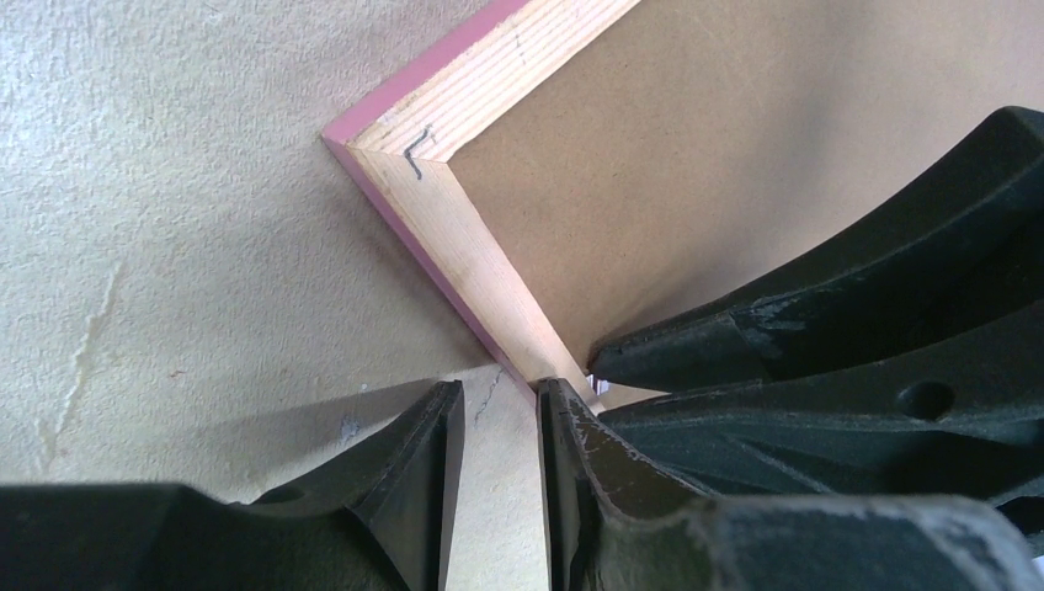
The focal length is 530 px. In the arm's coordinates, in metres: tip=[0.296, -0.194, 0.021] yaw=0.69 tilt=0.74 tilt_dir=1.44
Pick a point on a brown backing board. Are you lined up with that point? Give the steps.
Brown backing board: pixel (741, 117)
Where the gripper would land, going straight down: (479, 371)
Gap right in the picture ~ 0.095 m
Gap up in the picture ~ 0.072 m
Picture right, in the arm's axes = (cos(yaw), sin(yaw)) = (cos(0.69), sin(0.69)) = (0.771, 0.637)
Picture up, in the arm's axes = (-sin(yaw), cos(yaw)) = (-0.637, 0.771)
Move = gap right * picture right + gap up * picture up = 0.095 * (0.771, 0.637) + 0.072 * (-0.637, 0.771) = (0.027, 0.116) m
New position = tip + move = (0.296, -0.194) + (0.027, 0.116) = (0.323, -0.078) m
Length of the move = sqrt(0.027**2 + 0.116**2) = 0.119 m
Lined up (within 0.02 m)? 0.119 >= 0.02, so no
